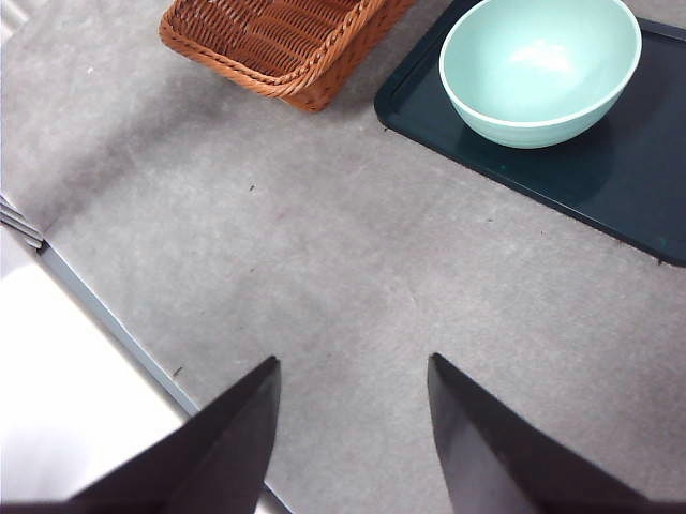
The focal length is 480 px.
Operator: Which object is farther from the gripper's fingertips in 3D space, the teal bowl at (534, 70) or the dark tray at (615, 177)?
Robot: teal bowl
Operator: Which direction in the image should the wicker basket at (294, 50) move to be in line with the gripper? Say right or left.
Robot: right
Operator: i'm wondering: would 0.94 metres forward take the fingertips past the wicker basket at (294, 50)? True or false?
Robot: True
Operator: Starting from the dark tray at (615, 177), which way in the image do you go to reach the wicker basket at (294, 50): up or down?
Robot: up
